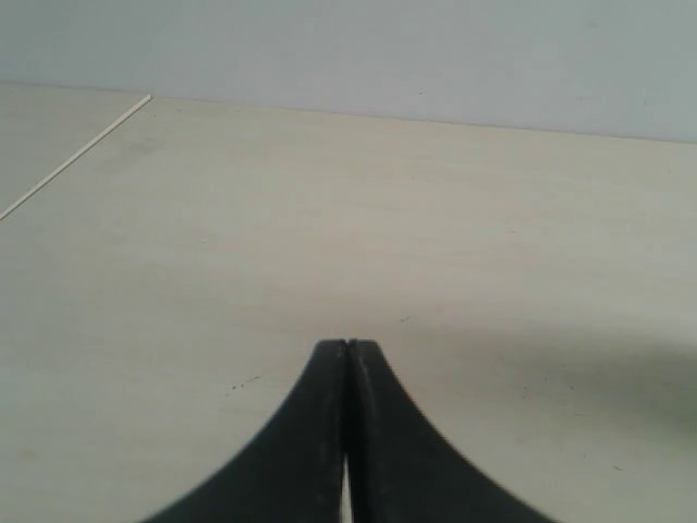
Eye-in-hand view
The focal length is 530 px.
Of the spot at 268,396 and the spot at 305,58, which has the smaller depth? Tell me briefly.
The spot at 268,396 is nearer the lens.
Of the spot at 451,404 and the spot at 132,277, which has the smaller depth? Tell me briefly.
The spot at 451,404 is nearer the lens.
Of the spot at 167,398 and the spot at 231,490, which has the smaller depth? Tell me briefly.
The spot at 231,490 is nearer the lens.
